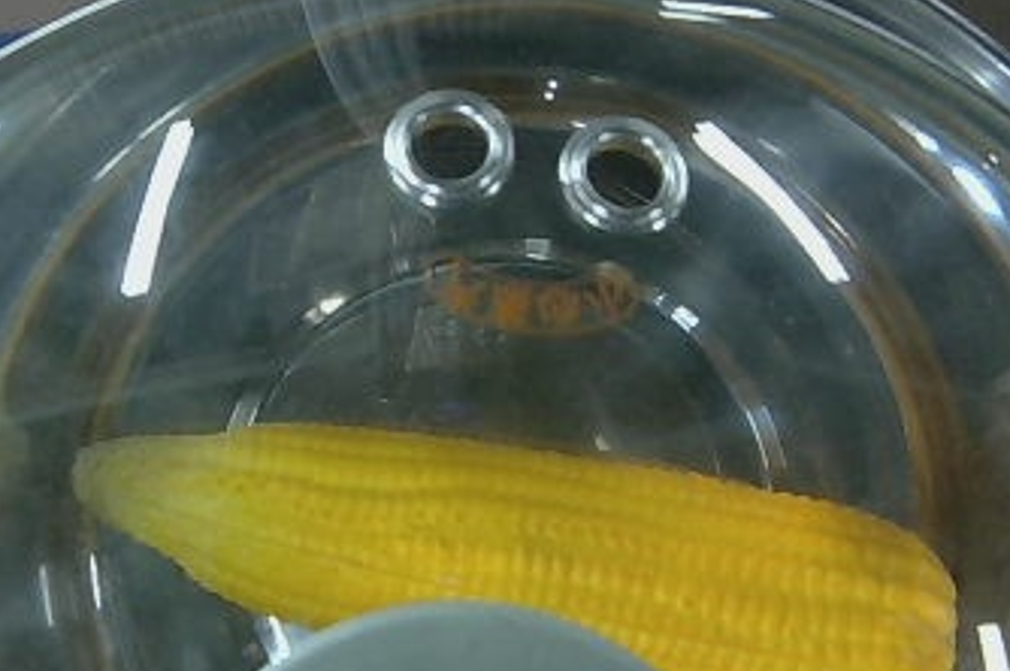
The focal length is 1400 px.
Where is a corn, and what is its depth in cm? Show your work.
Pixel: (799, 615)
Opposite edges: (80, 456), (951, 661)
Apparent span = sqrt((951 - 80)**2 + (661 - 456)**2) = 895 px
Real span ~ 16.9 cm
Depth = focal length * real span / apparent span = 1400 * 16.9 / 895 = 26.4 cm
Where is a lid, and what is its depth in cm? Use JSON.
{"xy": [651, 200], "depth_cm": 24.5}
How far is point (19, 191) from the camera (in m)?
0.224
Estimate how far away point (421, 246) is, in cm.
25.9
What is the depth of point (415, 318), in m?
0.272
